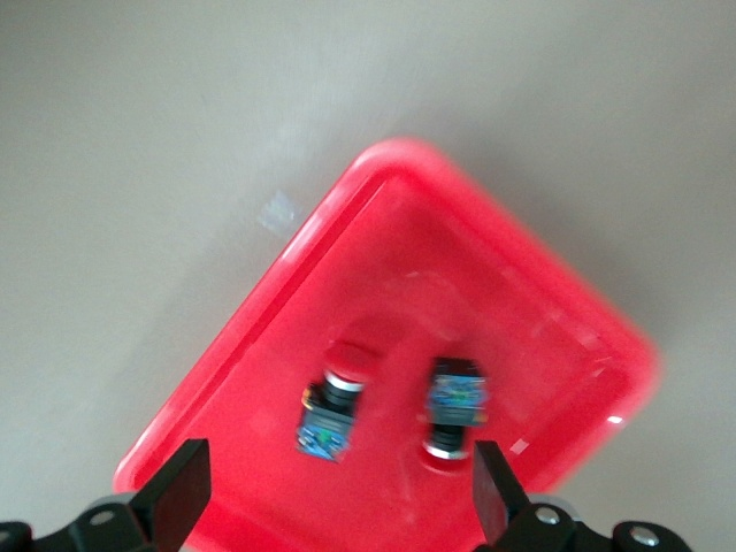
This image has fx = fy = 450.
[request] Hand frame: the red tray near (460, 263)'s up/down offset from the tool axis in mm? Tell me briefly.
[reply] Move 62 mm up.
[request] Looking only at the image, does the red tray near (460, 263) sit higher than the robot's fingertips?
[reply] Yes.
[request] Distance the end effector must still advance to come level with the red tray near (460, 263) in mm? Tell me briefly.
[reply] 142 mm or so.
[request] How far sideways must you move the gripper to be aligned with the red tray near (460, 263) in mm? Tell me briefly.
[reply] About 70 mm to the right, I think.
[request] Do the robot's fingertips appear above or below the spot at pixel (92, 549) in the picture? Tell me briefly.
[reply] In the picture, the robot's fingertips are above the spot at pixel (92, 549).
